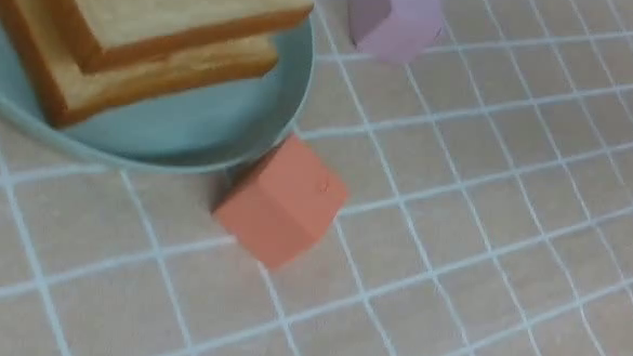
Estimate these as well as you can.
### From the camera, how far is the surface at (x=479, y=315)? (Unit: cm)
approx. 47.8 centimeters

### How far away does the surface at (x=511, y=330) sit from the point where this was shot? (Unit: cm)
approx. 48.6 centimeters

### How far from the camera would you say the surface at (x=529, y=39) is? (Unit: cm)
approx. 61.5 centimeters

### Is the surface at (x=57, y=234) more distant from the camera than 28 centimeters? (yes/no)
yes

